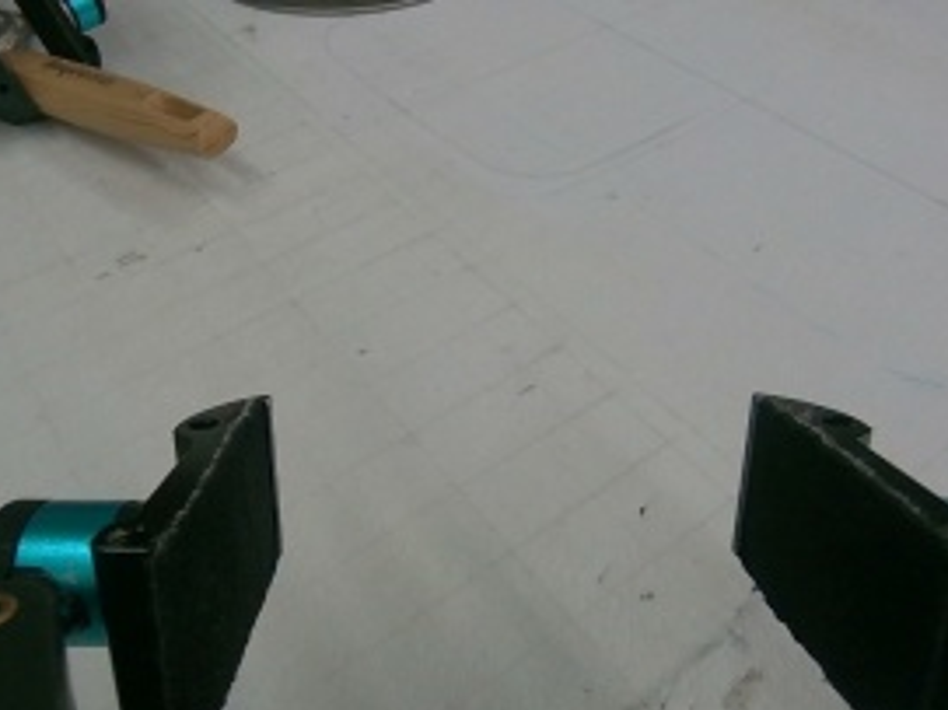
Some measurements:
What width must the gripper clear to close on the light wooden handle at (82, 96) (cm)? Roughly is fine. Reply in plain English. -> A gripper closing on the light wooden handle at (82, 96) needs an opening of about 2 cm.
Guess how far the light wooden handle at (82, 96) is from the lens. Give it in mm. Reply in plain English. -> The z-distance from the camera to the light wooden handle at (82, 96) is 250 mm.
